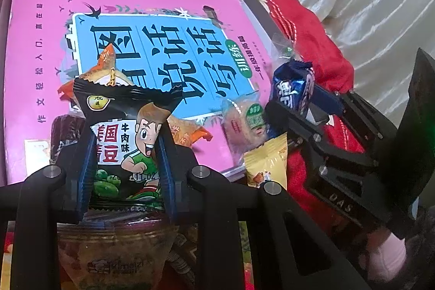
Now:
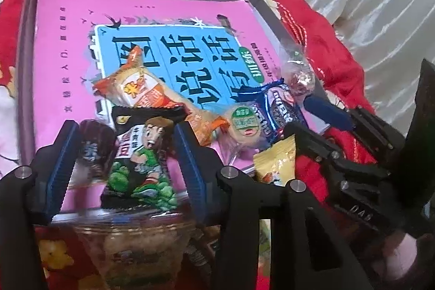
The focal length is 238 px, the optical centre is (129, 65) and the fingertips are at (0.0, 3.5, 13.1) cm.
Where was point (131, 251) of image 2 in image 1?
[105, 261]
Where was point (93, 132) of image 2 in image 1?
[63, 128]
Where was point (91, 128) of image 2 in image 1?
[65, 124]
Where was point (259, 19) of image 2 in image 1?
[247, 11]
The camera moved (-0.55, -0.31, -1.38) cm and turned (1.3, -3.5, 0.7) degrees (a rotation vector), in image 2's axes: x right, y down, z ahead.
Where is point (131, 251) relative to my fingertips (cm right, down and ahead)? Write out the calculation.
Same point in image 1: (105, 261)
Lens distortion: too large to triangulate
Estimated depth ≈ 9.1 cm
Right of the camera ≈ 0.1 cm
Down from the camera ≈ 9.2 cm
Offset = (right, down, depth) − fingertips = (0.1, 9.2, 9.1) − (0.0, 3.5, 13.1) = (0.1, 5.7, -4.0) cm
Between the fingers? no
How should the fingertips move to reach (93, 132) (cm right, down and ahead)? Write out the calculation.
Same point in image 1: (63, 128)
Lens distortion: too large to triangulate
Estimated depth ≈ 13.8 cm
Right of the camera ≈ -2.2 cm
Down from the camera ≈ 4.0 cm
Offset = (right, down, depth) − fingertips = (-2.2, 4.0, 13.8) − (0.0, 3.5, 13.1) = (-2.2, 0.5, 0.7) cm
Between the fingers? maybe
